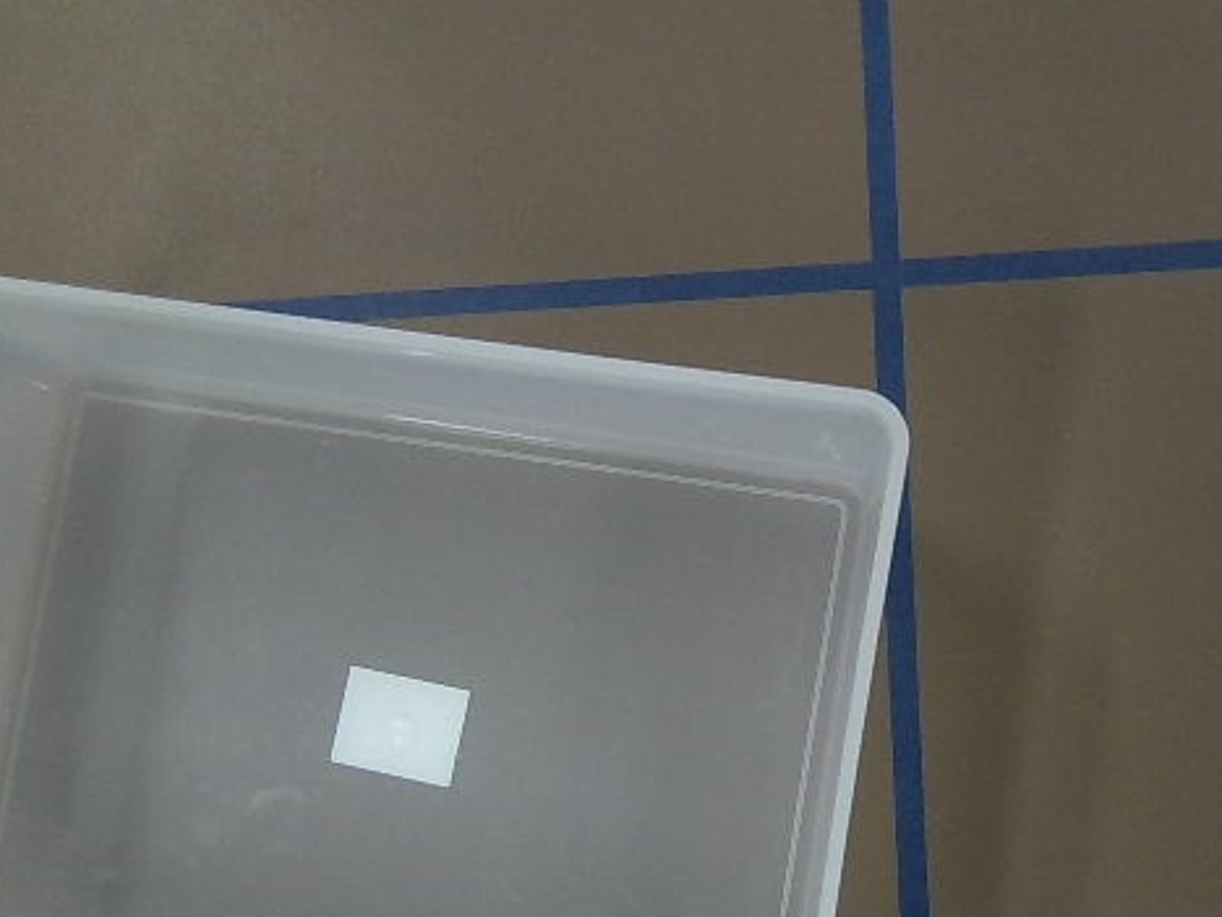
**Question:** To pick up the small white label near (403, 724), how wide is it across?
**Answer:** The small white label near (403, 724): about 46 mm.

**Question:** Please report the distance between the lens and the small white label near (403, 724).
**Answer:** About 437 mm.

